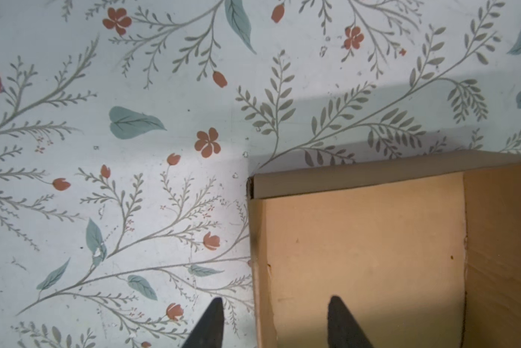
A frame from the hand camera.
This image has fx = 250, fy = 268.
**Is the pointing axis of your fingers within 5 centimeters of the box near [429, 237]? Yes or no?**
no

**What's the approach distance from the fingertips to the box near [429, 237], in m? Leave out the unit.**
0.072

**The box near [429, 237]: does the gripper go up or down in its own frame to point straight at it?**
down

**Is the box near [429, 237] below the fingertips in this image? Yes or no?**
no

